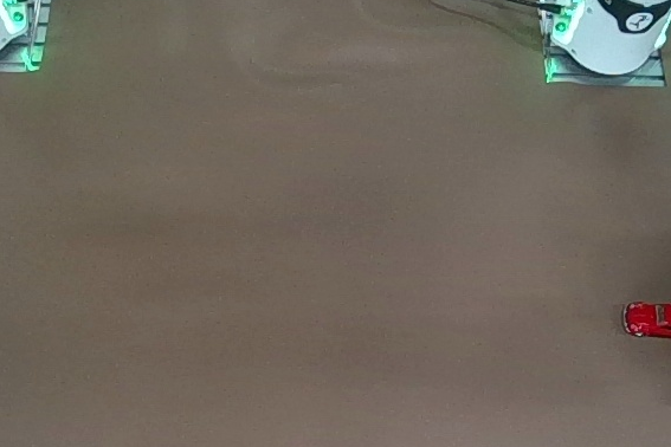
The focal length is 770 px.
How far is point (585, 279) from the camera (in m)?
1.13
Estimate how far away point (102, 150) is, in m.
1.21
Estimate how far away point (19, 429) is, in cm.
106.3
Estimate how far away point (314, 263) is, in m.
1.14
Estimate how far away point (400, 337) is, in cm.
110.5
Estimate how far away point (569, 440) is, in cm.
105.6
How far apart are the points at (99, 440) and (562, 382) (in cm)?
65.1
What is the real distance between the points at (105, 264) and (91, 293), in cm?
5.1
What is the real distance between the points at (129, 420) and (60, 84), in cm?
56.8
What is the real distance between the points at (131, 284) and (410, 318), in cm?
40.9
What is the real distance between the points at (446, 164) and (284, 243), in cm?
28.4
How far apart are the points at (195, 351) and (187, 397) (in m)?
0.07
